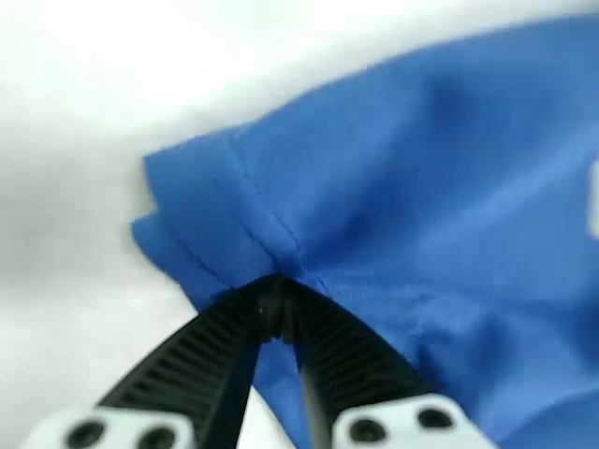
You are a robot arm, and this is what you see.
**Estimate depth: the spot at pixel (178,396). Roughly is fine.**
Roughly 8 cm.

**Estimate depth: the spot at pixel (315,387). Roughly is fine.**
Roughly 9 cm.

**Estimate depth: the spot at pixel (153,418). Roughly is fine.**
Roughly 7 cm.

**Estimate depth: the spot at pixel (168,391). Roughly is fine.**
Roughly 8 cm.

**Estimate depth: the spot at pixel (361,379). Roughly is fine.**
Roughly 9 cm.

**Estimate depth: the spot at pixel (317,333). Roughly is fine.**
Roughly 10 cm.

